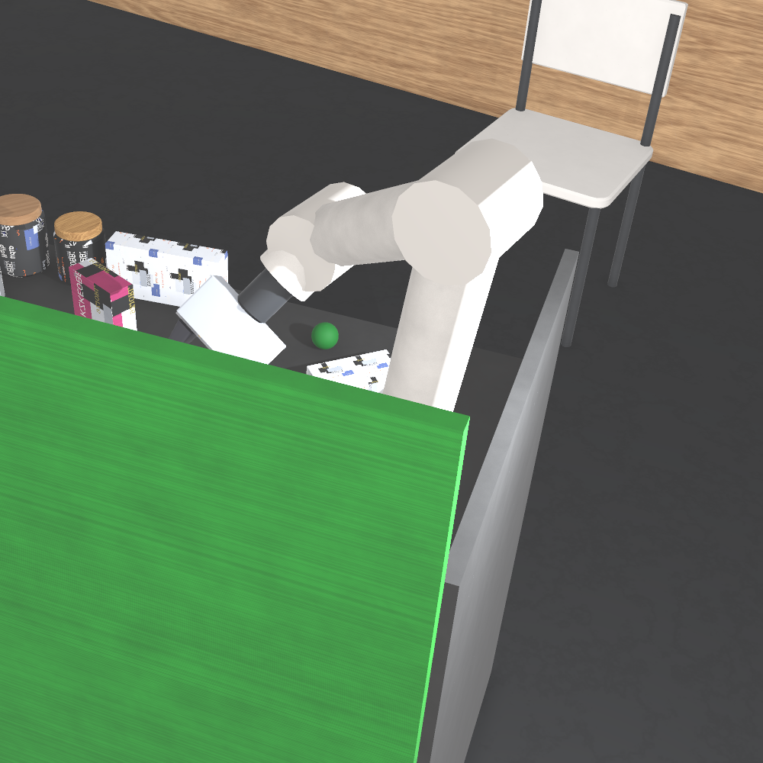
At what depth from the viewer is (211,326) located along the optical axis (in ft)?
3.99

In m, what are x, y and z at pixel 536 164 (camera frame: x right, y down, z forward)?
(0.407, -0.572, 2.800)

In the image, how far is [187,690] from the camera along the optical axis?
1.11m

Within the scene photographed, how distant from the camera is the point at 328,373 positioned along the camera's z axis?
148.4 cm

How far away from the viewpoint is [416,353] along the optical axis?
96.5cm

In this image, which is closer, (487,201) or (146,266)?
(487,201)

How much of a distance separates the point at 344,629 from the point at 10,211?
979 millimetres

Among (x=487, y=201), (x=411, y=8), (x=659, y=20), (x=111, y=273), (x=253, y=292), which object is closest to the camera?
(x=487, y=201)

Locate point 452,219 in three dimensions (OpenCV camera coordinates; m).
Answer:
(0.057, -0.130, 0.851)

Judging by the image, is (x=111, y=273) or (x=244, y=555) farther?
(x=111, y=273)

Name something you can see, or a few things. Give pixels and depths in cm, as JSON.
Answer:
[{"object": "box", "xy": [163, 266], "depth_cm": 161.0}, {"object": "ball", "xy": [324, 336], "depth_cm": 155.8}]

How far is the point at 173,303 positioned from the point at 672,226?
7.680 feet

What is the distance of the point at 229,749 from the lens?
3.777 ft

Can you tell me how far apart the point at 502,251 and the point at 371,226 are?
170 mm

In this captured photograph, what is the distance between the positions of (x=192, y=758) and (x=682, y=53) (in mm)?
3208

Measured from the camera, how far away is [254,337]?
3.970ft

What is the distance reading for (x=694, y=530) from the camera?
2404 millimetres

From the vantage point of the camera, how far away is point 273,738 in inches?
43.76
